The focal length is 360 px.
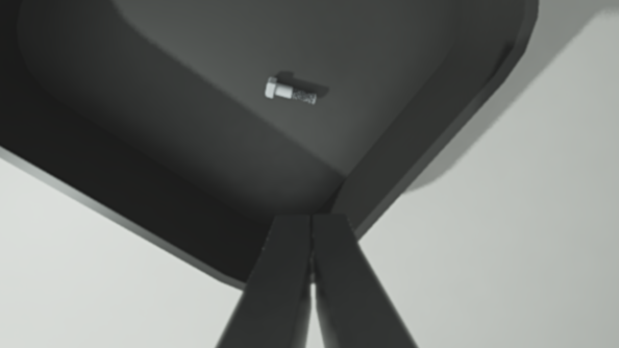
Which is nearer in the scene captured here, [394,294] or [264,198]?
[264,198]

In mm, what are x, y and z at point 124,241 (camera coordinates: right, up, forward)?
(-125, -45, 242)

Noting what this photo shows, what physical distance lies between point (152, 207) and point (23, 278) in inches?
6.02

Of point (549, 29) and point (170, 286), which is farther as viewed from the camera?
point (170, 286)

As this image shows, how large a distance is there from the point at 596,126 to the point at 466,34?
105 mm

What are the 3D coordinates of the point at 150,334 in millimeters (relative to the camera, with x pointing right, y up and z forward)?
(-120, -122, 273)

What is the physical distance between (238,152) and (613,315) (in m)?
0.29

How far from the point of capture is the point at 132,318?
10.52 inches

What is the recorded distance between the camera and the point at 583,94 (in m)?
0.20

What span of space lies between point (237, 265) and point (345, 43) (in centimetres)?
13.1

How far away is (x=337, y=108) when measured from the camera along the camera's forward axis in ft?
0.67

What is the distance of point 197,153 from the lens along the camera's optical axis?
0.22 m

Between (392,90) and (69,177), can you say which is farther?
(392,90)

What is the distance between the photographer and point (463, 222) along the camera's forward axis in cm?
23.7

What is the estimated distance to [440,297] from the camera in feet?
0.85

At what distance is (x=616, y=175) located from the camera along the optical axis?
0.736 feet

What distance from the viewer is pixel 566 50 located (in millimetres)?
196
